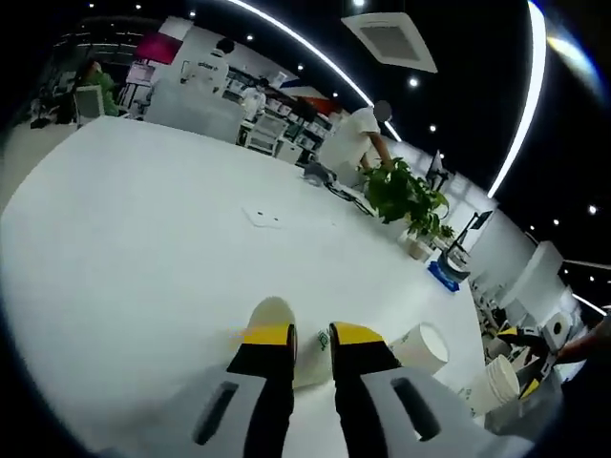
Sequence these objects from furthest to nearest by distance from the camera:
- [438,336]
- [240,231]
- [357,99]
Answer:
[357,99], [240,231], [438,336]

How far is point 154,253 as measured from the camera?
0.554ft

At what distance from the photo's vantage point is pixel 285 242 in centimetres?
34.2

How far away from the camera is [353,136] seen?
1.39 metres

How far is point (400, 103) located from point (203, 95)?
4.65 meters

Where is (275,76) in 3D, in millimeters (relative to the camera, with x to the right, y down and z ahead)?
(-913, -3956, 4113)

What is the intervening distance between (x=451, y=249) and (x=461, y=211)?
3.03 metres

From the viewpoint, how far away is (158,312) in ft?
0.41

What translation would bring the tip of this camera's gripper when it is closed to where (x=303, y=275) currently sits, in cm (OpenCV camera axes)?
(-0.8, 1.8, 16.4)

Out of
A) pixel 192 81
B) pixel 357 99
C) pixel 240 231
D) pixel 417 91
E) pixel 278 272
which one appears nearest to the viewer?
pixel 278 272

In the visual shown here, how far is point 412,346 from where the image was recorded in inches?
5.56

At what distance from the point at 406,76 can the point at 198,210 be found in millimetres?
4137

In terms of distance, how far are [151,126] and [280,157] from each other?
2.58 meters

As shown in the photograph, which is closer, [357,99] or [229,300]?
[229,300]

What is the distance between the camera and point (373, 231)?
751mm

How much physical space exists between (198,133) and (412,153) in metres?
6.19

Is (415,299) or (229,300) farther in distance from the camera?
(415,299)

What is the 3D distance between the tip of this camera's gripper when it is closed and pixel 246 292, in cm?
10.8

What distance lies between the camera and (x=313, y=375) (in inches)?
4.32

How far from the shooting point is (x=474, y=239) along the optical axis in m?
4.13

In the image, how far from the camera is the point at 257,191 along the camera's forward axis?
0.47m

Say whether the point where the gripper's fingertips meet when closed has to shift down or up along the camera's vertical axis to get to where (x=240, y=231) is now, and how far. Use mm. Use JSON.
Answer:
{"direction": "up", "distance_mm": 46}

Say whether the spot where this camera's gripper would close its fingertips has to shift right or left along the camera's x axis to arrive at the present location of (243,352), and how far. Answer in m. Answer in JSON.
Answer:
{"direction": "left", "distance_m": 0.026}

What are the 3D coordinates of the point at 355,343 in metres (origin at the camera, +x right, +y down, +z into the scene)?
(0.020, 0.052, 0.079)

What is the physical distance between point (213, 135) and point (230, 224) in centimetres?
64.7

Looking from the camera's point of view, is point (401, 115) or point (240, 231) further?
point (401, 115)

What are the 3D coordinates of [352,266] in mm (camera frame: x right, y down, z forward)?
(85, 77, 397)
